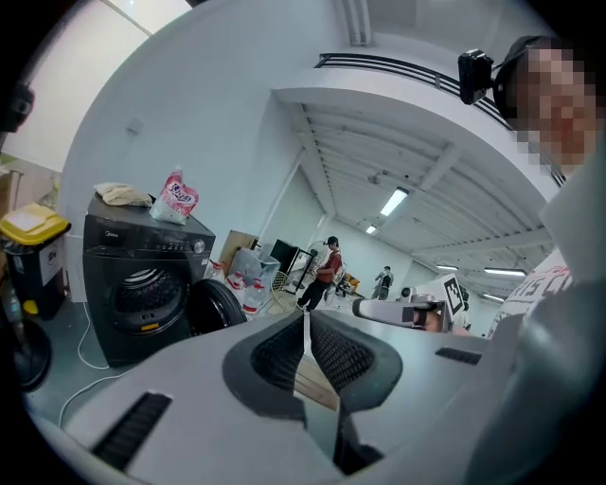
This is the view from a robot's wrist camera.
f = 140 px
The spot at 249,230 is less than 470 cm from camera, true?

yes

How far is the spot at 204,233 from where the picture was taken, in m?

~0.628 m

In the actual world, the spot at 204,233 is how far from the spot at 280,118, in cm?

~175.5 cm

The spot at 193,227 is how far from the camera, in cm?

~61.8 cm

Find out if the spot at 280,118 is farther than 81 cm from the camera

yes

